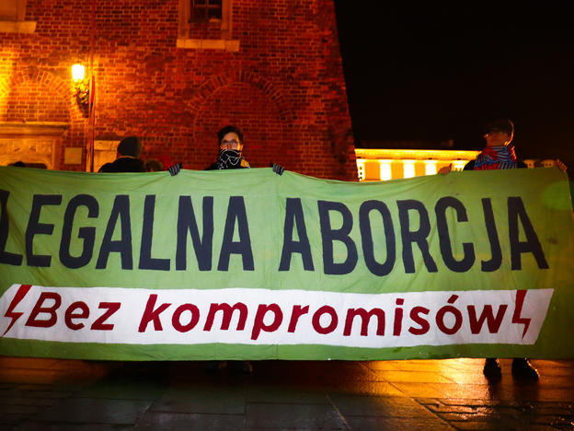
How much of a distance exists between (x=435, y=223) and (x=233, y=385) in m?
1.99

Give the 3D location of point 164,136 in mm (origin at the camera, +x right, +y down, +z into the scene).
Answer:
(-2288, -1465, 8585)

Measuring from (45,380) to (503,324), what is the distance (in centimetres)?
333

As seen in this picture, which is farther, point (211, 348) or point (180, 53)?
point (180, 53)

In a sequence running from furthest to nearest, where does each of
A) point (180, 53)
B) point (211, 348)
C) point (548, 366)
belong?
point (180, 53)
point (548, 366)
point (211, 348)

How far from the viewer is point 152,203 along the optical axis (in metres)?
3.66

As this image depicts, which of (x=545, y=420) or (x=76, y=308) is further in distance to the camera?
(x=76, y=308)

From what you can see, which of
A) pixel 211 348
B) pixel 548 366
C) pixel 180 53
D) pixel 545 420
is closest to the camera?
pixel 545 420

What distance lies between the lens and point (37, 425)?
2.30m

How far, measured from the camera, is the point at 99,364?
3.92m

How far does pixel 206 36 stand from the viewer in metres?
8.81

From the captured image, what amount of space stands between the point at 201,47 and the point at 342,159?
135 inches

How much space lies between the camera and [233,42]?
8.79 metres

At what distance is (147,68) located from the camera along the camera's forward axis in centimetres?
866

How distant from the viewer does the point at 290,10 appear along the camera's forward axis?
8932mm

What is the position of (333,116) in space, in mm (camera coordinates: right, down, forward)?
(882, -1882, 8830)

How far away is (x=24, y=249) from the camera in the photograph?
3474 mm

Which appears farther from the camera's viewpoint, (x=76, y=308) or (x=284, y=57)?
(x=284, y=57)

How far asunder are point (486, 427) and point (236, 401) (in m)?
1.40

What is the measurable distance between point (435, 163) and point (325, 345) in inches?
1959

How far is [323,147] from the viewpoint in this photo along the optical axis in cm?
880

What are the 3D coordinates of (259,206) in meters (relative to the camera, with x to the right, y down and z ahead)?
(-0.22, -0.07, 3.66)

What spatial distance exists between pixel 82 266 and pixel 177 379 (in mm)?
1101
